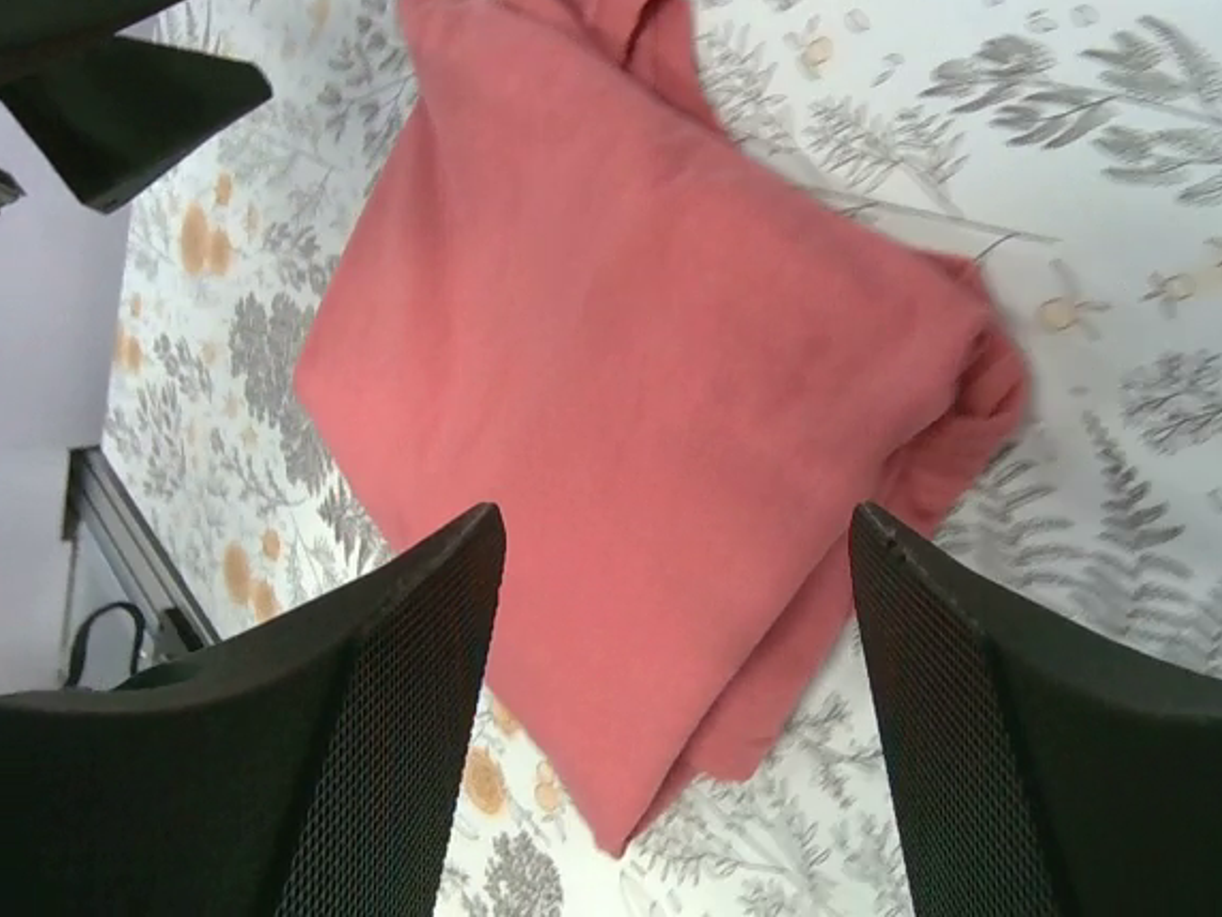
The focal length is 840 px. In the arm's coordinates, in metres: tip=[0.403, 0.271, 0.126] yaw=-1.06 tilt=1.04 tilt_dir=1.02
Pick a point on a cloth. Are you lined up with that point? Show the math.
Cloth: at (592, 328)
Spot straight below the gripper: (912, 481)
Gap right in the picture ≈ -0.098 m
Gap up in the picture ≈ 0.044 m
Picture right, in the arm's axes = (cos(yaw), sin(yaw)) = (cos(-1.06), sin(-1.06)) = (0.489, -0.872)
Picture up, in the arm's axes = (-sin(yaw), cos(yaw)) = (0.872, 0.489)
Move = gap right · picture right + gap up · picture up = -0.098 · (0.489, -0.872) + 0.044 · (0.872, 0.489) = (-0.010, 0.107) m
New position = tip + move = (0.403, 0.271) + (-0.010, 0.107) = (0.393, 0.378) m
Distance to move = √((-0.010)² + 0.107²) = 0.107 m
Lined up (within 0.02 m)? 0.107 ≥ 0.02, so no
